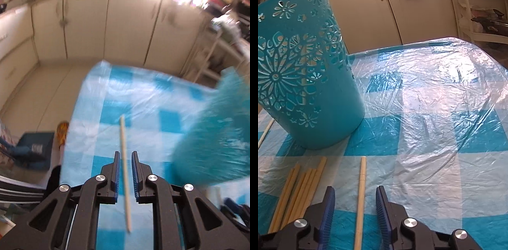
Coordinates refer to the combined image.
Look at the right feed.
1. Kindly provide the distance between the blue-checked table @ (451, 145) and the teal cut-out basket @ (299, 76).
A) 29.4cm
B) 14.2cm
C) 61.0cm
B
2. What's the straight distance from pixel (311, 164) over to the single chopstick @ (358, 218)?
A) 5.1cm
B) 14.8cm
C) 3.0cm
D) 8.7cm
D
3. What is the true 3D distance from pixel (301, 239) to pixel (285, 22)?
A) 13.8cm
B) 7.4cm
A
